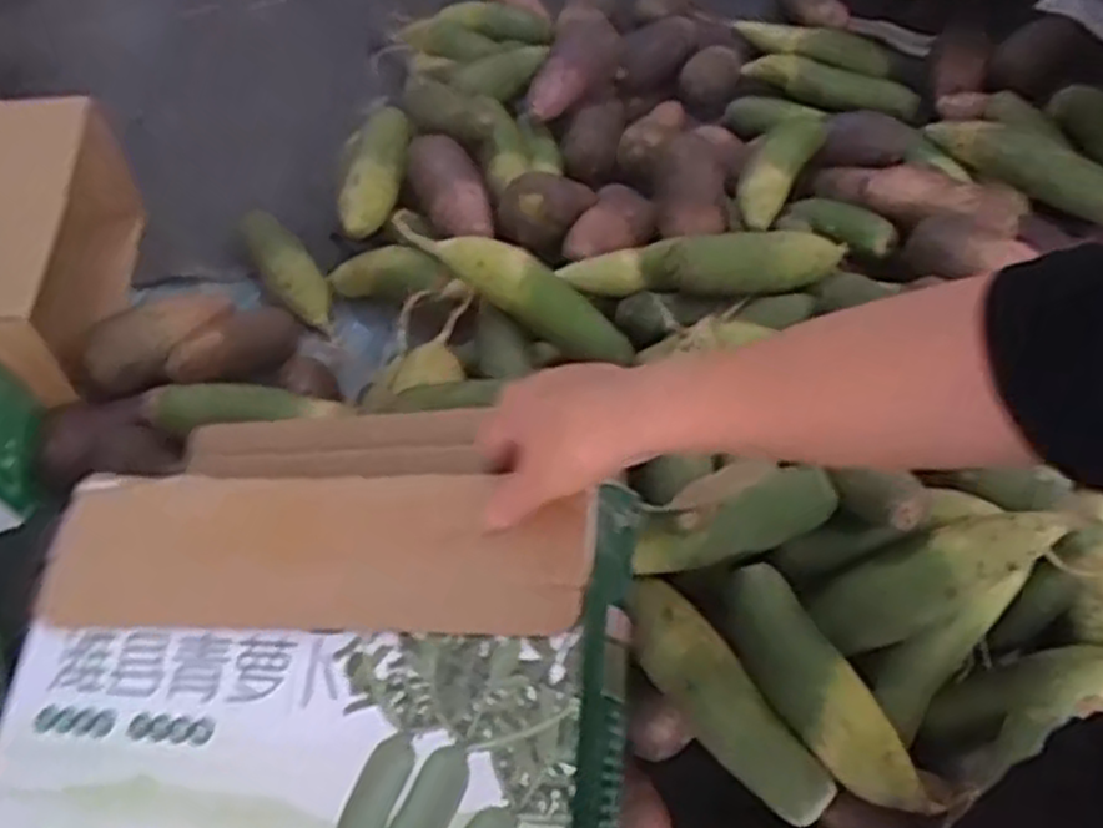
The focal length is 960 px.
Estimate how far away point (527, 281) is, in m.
0.86
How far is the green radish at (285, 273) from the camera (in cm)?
106.9
